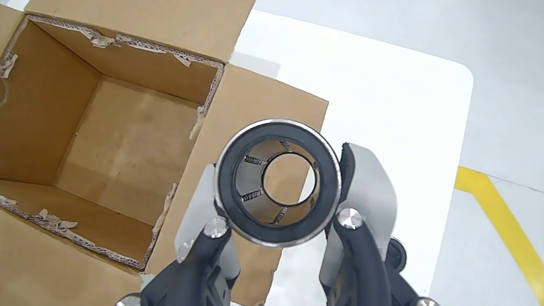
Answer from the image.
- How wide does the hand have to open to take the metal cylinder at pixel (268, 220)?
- 0.049 meters
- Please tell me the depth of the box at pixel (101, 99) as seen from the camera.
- 0.440 meters
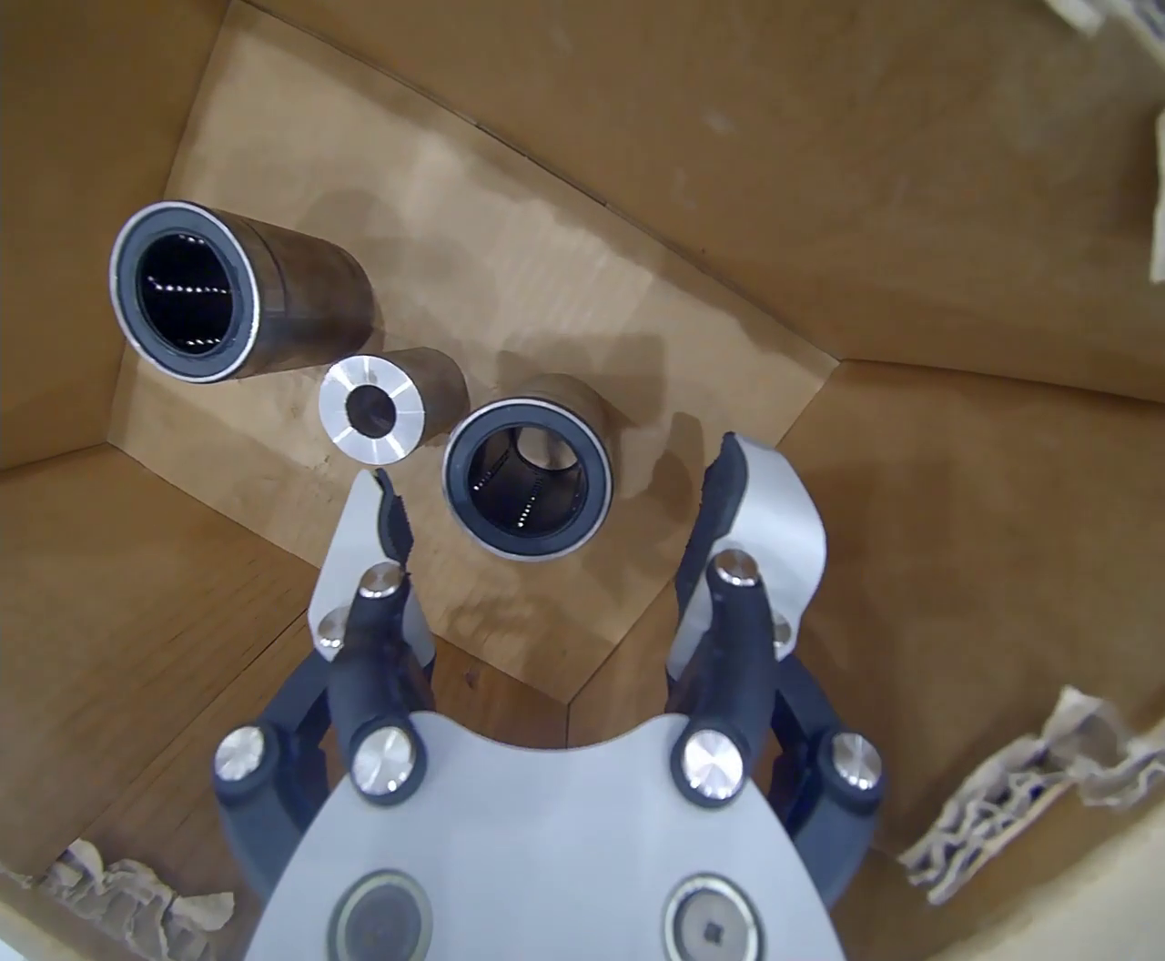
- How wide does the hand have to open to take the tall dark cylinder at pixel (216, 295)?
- 0.050 meters
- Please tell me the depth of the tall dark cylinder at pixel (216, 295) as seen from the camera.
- 0.152 meters
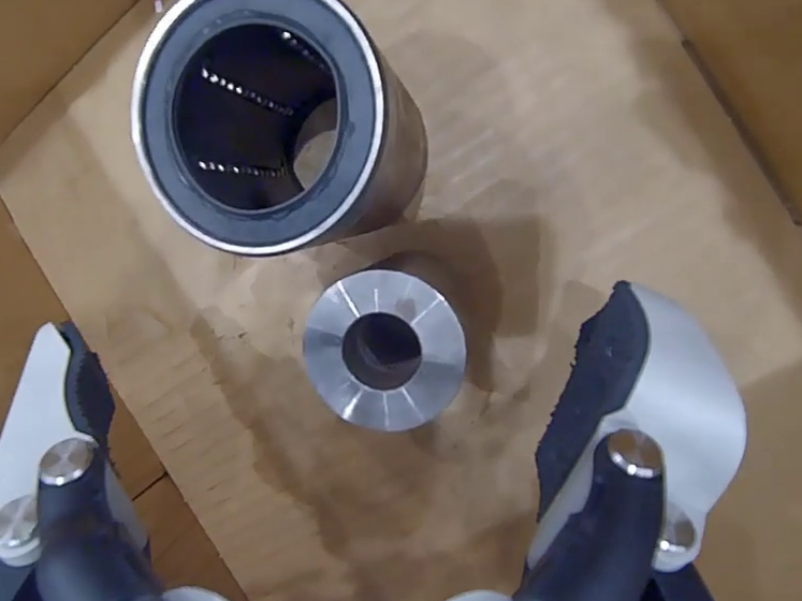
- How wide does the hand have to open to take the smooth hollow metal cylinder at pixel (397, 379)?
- 0.037 meters
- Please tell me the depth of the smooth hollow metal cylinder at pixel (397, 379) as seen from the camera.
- 0.117 meters
